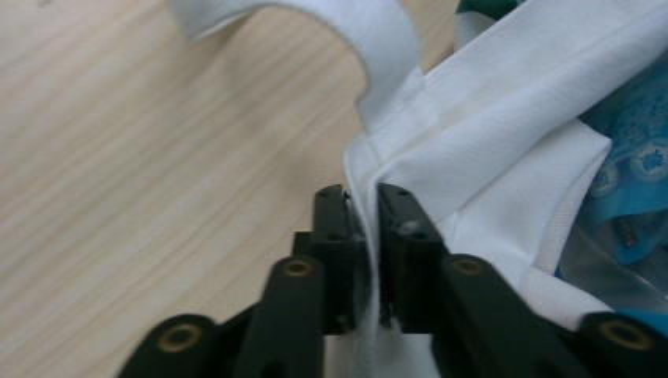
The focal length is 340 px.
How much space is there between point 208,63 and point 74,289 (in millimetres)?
103

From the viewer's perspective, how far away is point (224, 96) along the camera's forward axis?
5.75 inches

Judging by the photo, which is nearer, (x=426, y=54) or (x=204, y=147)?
(x=204, y=147)

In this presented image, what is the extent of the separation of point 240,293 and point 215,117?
0.073 metres

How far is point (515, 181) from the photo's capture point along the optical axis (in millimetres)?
126

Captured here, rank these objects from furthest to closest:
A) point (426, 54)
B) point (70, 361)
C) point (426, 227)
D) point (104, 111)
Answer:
point (426, 54) → point (104, 111) → point (70, 361) → point (426, 227)

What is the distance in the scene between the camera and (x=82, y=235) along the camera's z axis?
127 millimetres

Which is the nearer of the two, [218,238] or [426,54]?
[218,238]

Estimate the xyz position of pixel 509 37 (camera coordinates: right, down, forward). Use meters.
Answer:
(0.065, -0.056, 0.125)

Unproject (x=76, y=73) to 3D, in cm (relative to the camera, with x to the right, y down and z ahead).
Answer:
(-10.7, -4.8, 14.1)

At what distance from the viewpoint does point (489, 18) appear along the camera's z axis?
16.1 centimetres

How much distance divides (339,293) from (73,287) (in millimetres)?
106

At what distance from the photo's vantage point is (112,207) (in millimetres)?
130

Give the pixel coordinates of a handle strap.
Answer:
[371, 40]

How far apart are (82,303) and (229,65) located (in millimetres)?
109

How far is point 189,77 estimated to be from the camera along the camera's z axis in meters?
0.146

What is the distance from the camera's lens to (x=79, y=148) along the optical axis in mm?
134

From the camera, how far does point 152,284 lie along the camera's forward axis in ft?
0.411
